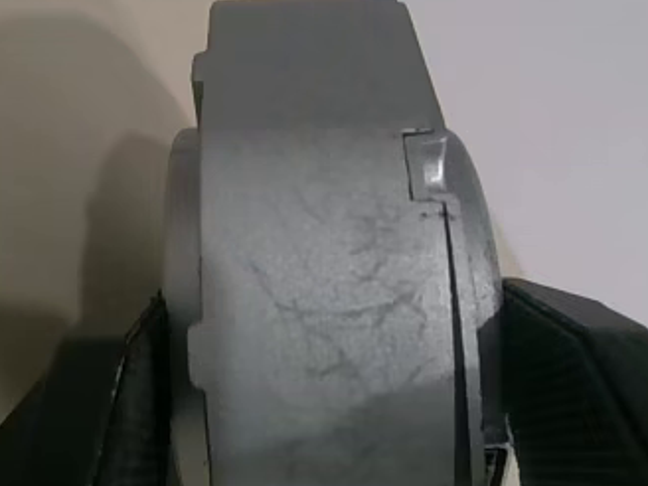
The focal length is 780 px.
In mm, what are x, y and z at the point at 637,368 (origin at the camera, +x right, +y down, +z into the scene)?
(29, 12, 74)

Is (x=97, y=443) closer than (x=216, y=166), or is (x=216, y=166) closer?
(x=97, y=443)

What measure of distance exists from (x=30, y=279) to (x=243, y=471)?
4.9 cm

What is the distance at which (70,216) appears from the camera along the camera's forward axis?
12.9 cm

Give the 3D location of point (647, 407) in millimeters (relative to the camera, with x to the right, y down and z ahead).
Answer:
(28, 14, 70)

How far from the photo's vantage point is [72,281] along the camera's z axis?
12.2cm

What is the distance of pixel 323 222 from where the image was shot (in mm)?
87

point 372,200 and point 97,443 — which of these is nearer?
point 97,443

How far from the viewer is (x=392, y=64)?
10.1 centimetres

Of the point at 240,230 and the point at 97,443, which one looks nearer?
the point at 97,443

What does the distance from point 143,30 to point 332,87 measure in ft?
0.331

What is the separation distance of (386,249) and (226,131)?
0.078 ft

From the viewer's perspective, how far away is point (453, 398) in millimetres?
83

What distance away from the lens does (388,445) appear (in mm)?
84

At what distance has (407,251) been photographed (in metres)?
0.086

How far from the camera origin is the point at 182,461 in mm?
92
